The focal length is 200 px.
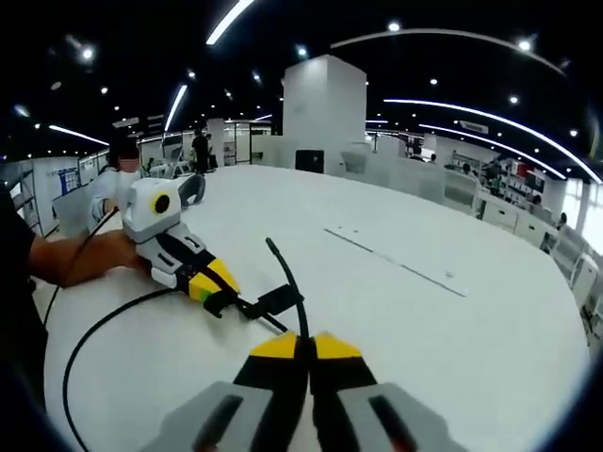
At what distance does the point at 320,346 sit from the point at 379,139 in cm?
249.3

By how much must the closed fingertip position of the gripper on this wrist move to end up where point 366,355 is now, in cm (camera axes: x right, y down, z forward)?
(4.6, 5.0, 2.4)

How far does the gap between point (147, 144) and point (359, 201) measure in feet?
21.741

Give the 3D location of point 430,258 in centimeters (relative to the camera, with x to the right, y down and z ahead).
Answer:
(23.0, 3.5, 30.7)

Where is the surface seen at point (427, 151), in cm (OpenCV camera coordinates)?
(371.1, -264.9, 468.8)

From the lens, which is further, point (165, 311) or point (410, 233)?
point (410, 233)

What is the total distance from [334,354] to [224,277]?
0.521 feet

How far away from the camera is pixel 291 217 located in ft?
1.521

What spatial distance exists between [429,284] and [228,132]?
622.2cm

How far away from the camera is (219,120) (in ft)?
15.424

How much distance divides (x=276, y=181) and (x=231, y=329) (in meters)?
0.836

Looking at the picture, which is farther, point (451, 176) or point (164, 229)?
point (451, 176)

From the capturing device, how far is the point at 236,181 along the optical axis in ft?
3.031

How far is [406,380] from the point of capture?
12.1 centimetres

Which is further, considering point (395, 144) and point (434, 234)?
point (395, 144)

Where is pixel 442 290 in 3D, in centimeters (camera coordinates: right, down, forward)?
(19.8, 7.3, 22.6)

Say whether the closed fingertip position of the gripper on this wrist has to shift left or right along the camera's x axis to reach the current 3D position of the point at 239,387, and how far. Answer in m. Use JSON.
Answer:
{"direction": "left", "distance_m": 0.032}

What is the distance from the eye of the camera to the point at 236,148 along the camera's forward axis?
16.804ft

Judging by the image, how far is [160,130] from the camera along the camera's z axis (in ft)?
13.818

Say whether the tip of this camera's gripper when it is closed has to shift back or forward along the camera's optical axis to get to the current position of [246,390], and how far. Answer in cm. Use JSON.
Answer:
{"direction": "back", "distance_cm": 7.9}

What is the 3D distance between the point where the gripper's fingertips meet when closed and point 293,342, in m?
0.038

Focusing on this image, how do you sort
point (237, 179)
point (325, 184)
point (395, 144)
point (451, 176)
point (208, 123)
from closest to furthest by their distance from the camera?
point (325, 184), point (237, 179), point (451, 176), point (395, 144), point (208, 123)

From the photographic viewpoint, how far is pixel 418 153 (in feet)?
12.691

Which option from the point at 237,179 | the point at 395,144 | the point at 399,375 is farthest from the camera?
the point at 395,144

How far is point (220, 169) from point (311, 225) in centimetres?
135.1

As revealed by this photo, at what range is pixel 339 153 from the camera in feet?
9.046

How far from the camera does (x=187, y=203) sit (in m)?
0.510
